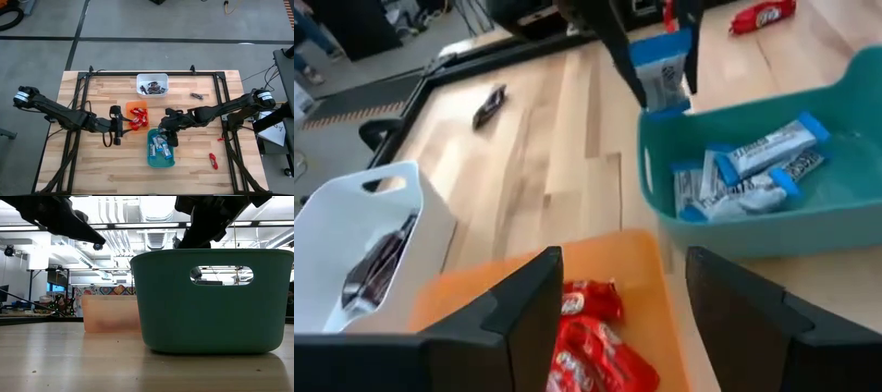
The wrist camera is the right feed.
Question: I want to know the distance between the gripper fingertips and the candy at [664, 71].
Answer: 5 in

